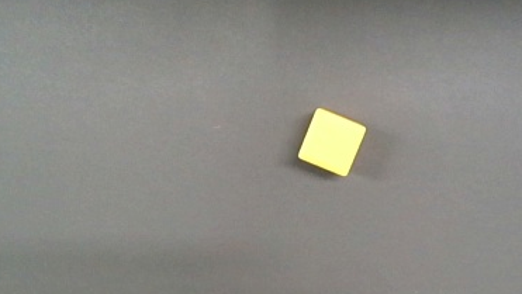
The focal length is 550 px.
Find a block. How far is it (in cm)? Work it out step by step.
Pixel: (334, 141)
Edge pixels: (321, 169), (342, 115)
Span in the image = √((342 - 321)² + (169 - 115)²) = 58 px
True span ≈ 5.4 cm
Distance = focal length × true span / span in the image = 550 × 5.4 / 58 = 51.2 cm
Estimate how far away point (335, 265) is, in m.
0.586
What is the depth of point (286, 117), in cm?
55.9
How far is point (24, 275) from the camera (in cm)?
60.3
